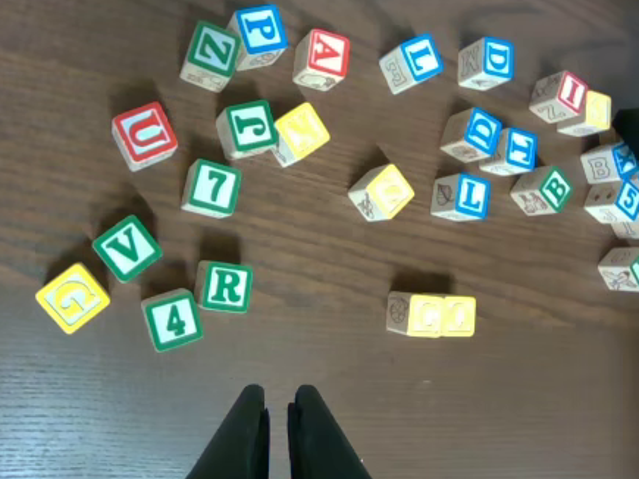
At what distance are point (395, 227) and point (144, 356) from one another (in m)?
0.212

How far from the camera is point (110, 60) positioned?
0.983ft

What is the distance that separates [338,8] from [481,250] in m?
0.230

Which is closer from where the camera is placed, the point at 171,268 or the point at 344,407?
the point at 171,268

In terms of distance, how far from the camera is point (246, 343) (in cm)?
33.2

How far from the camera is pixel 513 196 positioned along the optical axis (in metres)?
0.436

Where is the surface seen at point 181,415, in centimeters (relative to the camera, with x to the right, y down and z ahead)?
(-9.3, 11.8, 31.1)

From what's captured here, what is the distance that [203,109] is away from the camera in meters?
0.324

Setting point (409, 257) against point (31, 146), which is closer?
point (31, 146)

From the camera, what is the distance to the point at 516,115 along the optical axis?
44.4cm

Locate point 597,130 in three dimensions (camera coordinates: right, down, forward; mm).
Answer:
(248, -98, 453)

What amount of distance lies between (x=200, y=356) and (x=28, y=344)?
10.7 centimetres

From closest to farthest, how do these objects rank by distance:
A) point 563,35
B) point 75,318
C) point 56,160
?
1. point 75,318
2. point 56,160
3. point 563,35

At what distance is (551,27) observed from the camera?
46.6cm

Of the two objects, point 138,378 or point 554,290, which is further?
point 554,290

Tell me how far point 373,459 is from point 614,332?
0.281 metres

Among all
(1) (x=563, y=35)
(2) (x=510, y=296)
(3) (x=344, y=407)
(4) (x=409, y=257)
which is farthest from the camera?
(1) (x=563, y=35)

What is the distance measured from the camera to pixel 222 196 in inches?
11.71

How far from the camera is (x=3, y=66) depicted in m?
0.273

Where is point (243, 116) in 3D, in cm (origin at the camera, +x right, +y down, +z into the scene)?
(-5.0, -7.9, 30.5)

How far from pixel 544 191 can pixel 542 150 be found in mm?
63

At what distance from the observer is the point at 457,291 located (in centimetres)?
41.1

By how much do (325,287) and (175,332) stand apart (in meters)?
0.121
